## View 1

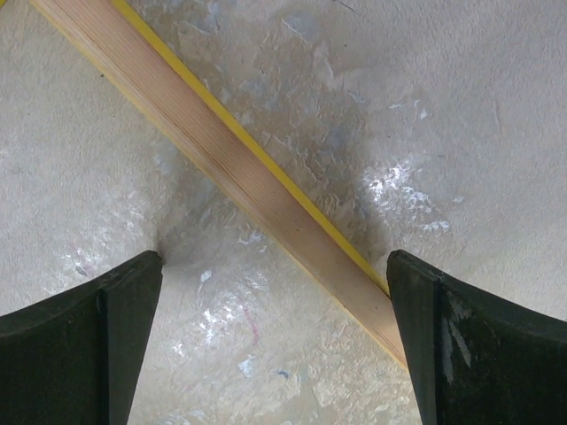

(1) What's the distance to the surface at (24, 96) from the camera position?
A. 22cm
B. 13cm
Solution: B.
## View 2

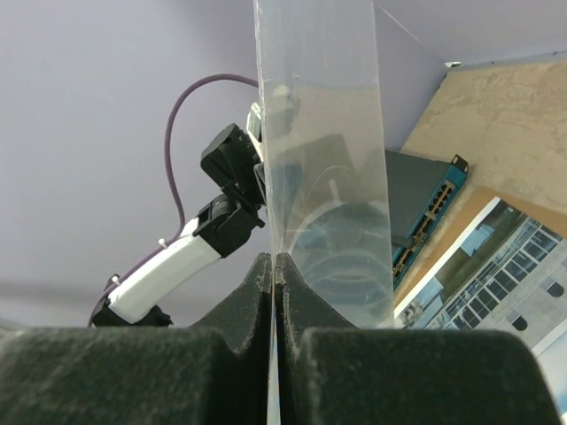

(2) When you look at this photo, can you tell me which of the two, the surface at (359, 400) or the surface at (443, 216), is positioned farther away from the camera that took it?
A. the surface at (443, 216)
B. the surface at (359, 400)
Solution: A.
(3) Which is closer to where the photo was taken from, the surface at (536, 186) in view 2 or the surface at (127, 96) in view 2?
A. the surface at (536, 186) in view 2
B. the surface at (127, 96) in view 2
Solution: A.
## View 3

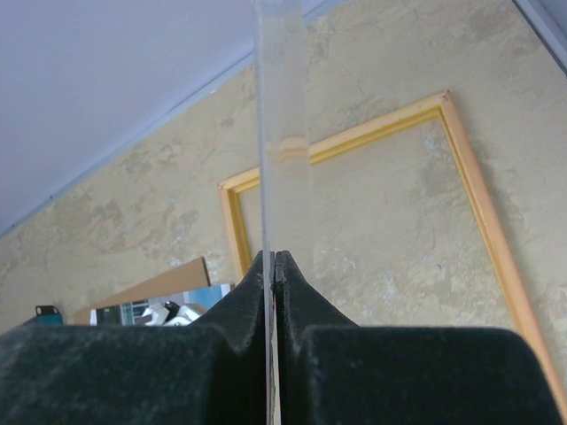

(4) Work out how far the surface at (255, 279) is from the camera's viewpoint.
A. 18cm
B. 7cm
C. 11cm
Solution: C.
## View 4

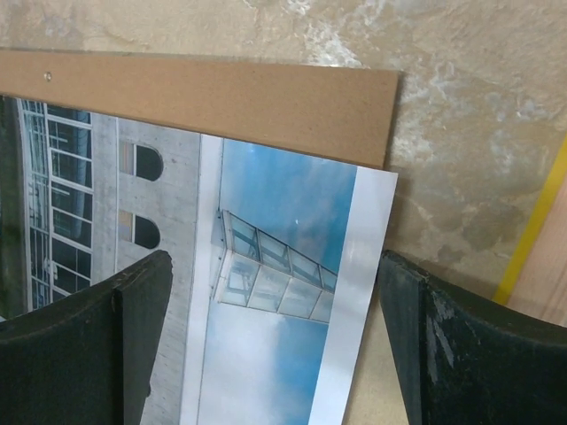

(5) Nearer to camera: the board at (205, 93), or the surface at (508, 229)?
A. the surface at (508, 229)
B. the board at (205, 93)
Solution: A.
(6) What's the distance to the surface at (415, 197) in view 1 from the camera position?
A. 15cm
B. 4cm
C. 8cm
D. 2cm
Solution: A.
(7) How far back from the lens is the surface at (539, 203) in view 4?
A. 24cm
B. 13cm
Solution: B.
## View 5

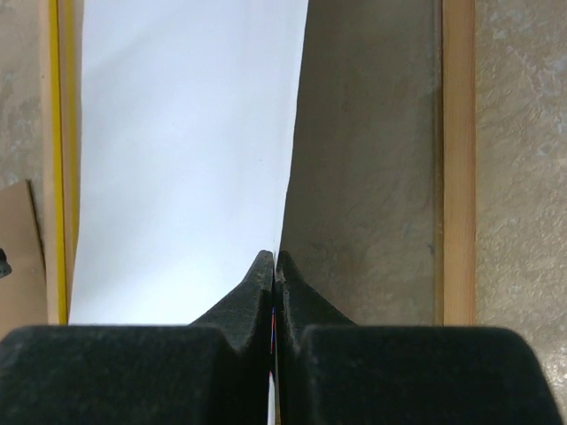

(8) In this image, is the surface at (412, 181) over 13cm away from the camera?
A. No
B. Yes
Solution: B.
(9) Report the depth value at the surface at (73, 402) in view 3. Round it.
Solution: 3cm
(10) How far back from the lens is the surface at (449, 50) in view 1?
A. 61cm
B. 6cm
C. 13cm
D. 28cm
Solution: C.
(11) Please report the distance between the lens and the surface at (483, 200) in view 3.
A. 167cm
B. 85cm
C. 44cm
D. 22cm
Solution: C.
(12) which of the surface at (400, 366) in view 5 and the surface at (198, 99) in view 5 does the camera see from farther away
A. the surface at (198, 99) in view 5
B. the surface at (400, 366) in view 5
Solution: A.
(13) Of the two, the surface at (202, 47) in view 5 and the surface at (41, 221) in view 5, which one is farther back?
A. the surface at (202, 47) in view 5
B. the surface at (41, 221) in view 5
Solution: B.
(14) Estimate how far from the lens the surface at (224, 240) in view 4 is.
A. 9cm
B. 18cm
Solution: B.
